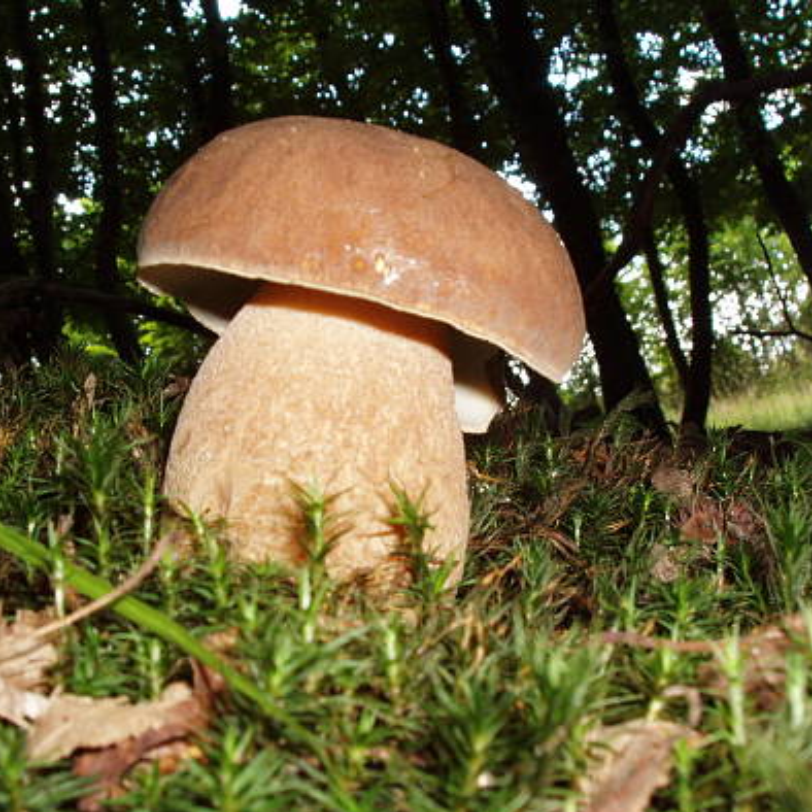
Q: Say the depth of the dry fallen leaf at x=112, y=722. Tell me briefly.
A: Close to 0.166 metres.
Q: Say the depth of the brown mushroom cap. Tell me briefly.
A: Close to 0.223 metres.
Q: Say the depth of the mushroom stem. Tell me briefly.
A: Close to 0.251 metres.
Q: Say the depth of the point at x=273, y=497. Tell me briefly.
A: Close to 0.239 metres.
Q: Say the depth of the point at x=40, y=664. Tell me briefly.
A: Close to 0.180 metres.
